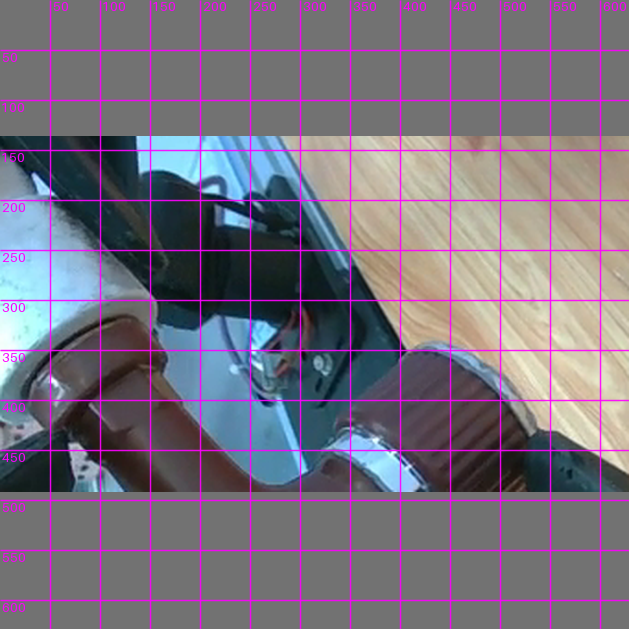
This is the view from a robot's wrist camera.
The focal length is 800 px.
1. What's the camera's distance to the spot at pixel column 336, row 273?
0.519 m.
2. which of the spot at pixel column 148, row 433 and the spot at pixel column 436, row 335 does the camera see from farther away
The spot at pixel column 436, row 335.
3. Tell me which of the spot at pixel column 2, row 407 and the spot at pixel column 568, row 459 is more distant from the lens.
The spot at pixel column 2, row 407.
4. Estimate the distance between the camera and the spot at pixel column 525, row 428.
0.151 m.
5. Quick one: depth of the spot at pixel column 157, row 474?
0.144 m.
